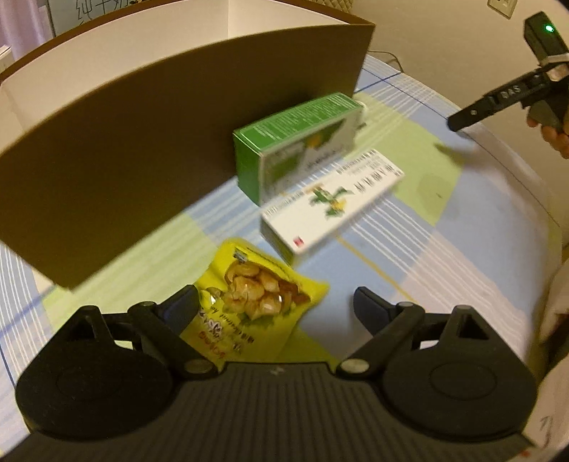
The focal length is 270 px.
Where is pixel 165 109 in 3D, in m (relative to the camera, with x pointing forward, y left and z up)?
(0.120, 0.062, 0.063)

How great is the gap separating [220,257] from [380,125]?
24.2 centimetres

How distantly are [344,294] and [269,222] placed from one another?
0.228 feet

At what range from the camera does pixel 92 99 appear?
0.275ft

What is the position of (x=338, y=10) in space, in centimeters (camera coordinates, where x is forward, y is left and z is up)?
(20.2, -5.8, 22.7)

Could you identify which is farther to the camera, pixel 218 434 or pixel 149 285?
pixel 149 285

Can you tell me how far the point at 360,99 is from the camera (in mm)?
312

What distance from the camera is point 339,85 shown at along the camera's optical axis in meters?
0.228

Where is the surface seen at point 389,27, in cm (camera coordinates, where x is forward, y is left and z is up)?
(68.5, -37.6, 71.2)

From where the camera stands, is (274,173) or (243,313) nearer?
(243,313)

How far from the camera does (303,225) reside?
168 mm

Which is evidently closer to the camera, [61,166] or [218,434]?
[218,434]

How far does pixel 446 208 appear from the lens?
22.6 centimetres

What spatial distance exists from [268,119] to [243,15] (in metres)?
0.255

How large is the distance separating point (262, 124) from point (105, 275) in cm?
15.6

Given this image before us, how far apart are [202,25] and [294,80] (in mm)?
250

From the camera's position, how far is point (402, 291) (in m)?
0.177

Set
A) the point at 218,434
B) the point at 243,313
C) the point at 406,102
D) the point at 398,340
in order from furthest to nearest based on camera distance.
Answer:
the point at 406,102
the point at 243,313
the point at 398,340
the point at 218,434

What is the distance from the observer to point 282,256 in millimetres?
180

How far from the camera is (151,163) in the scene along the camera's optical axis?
5.43 inches

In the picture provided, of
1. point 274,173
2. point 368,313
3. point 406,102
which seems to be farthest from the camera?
point 406,102

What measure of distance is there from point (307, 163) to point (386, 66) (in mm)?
361

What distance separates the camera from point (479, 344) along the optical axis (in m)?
0.059
